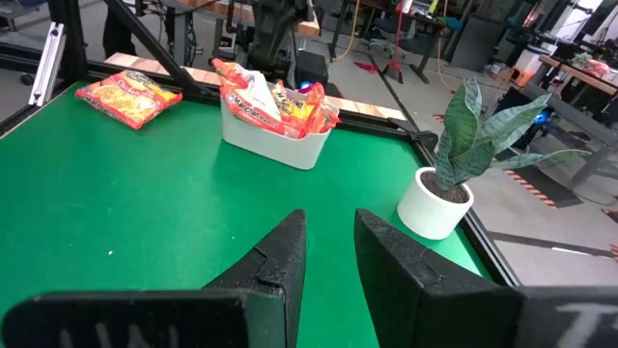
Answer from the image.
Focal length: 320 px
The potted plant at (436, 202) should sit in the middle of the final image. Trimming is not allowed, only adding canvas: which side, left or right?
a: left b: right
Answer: b
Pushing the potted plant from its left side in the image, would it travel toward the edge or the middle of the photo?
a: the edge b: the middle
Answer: a
